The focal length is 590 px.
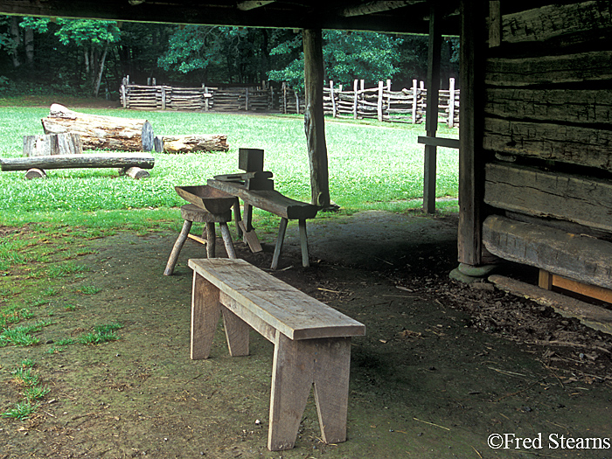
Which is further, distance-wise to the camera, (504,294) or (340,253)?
(340,253)

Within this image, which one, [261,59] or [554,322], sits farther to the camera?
[261,59]

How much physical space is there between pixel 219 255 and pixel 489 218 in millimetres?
3015

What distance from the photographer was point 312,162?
360 inches

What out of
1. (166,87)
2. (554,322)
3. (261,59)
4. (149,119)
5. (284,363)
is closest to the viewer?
(284,363)

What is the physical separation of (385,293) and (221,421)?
264 centimetres

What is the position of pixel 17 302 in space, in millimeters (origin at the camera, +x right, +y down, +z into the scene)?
(-2476, 631, 5049)

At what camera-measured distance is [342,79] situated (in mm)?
35528

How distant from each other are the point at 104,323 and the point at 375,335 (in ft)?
6.93

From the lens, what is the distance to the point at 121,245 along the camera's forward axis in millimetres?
7052

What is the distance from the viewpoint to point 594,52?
4.37 m

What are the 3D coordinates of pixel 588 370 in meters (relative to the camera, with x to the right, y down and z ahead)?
(1.85, 0.92, 3.89)

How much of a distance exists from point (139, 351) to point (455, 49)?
36959 mm

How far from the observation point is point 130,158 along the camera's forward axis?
12246 millimetres

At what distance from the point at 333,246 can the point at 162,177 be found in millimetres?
6229

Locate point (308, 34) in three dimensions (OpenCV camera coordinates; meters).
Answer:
(0.03, -2.88, 8.72)

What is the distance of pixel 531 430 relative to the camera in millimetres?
3135

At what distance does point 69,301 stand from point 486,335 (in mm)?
3483

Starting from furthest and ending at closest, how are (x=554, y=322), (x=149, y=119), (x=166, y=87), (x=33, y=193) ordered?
(x=166, y=87) → (x=149, y=119) → (x=33, y=193) → (x=554, y=322)

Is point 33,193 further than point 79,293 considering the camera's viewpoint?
Yes

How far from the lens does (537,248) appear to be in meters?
4.95

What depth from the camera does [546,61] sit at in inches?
187

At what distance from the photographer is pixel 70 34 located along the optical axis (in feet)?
116
